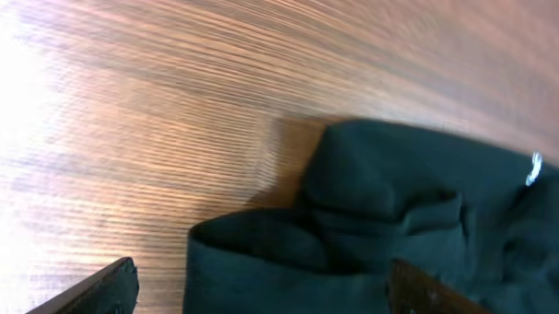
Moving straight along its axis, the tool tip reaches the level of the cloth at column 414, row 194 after 10.2 centimeters.
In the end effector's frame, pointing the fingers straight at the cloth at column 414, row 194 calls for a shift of 10.2 centimeters to the right and 3.4 centimeters down.
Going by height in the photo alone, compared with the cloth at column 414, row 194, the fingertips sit lower.
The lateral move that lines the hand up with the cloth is 10.2 centimeters to the right.
